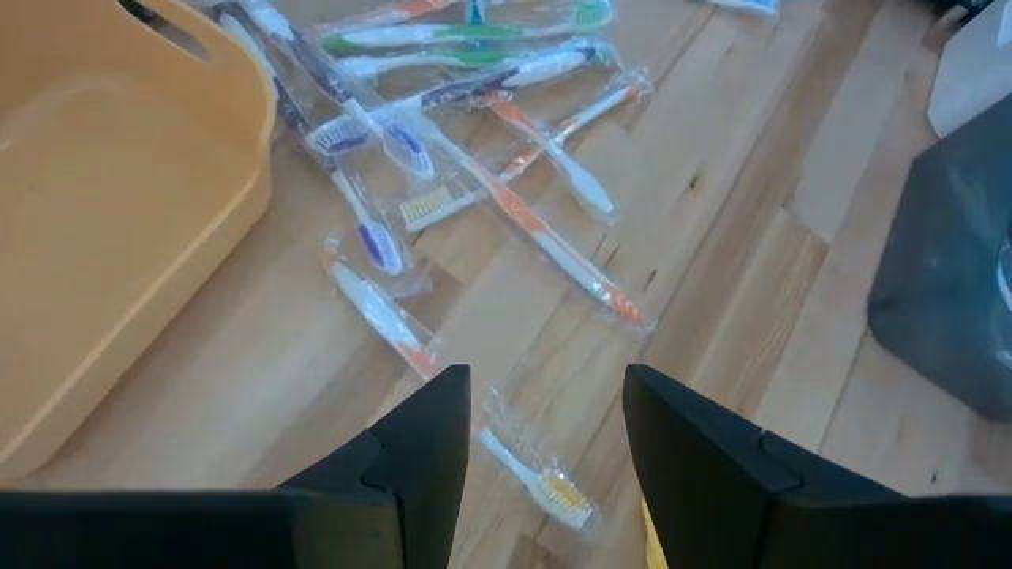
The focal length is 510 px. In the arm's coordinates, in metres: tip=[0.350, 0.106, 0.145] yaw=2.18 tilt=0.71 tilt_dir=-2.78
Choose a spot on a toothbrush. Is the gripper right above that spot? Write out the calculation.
Toothbrush: at (430, 37)
Spot straight below the gripper: (466, 428)
Gap right in the picture ≈ -0.030 m
Gap up in the picture ≈ 0.220 m
Picture right, in the arm's axes = (cos(yaw), sin(yaw)) = (cos(2.18), sin(2.18)) = (-0.572, 0.820)
Picture up, in the arm's axes = (-sin(yaw), cos(yaw)) = (-0.820, -0.572)
Move = gap right * picture right + gap up * picture up = -0.030 * (-0.572, 0.820) + 0.220 * (-0.820, -0.572) = (-0.163, -0.150) m
New position = tip + move = (0.350, 0.106) + (-0.163, -0.150) = (0.187, -0.044) m
Length of the move = sqrt((-0.163)^2 + (-0.150)^2) = 0.222 m
Lined up (within 0.02 m)? 0.222 >= 0.02, so no
